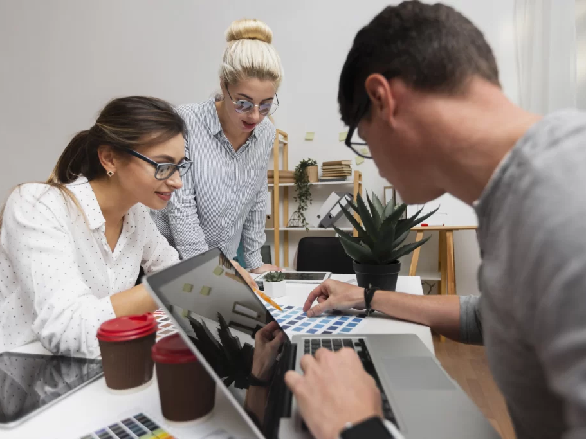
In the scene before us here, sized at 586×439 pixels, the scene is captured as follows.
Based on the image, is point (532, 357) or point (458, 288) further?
point (458, 288)

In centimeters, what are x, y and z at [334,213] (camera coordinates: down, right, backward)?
(-5, 35, -323)

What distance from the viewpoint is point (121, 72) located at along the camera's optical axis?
4.01 m

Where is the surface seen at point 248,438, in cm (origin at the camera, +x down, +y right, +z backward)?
(27, -6, -49)

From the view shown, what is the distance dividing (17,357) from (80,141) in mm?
761

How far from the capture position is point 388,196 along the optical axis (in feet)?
11.2

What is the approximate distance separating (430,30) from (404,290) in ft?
2.90

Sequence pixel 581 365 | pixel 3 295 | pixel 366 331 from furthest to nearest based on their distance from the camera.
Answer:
pixel 3 295
pixel 366 331
pixel 581 365

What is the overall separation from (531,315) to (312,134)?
3.33m

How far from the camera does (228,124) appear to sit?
67.7 inches

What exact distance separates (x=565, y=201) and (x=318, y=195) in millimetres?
3268

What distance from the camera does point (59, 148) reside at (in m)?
4.25

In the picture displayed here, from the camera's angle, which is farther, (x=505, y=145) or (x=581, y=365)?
(x=505, y=145)

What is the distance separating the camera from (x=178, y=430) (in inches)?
20.0

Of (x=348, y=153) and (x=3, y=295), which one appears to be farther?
(x=348, y=153)

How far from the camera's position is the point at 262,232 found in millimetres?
2016

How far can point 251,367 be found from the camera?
1.83ft

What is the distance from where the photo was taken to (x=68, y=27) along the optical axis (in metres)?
4.11

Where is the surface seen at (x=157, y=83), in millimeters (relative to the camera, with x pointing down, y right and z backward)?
(-1352, -1344, -3909)

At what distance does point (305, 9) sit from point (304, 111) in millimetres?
896

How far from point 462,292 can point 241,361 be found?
3161mm

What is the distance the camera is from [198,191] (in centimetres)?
170

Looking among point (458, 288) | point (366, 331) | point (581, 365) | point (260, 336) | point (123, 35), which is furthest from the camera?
point (123, 35)
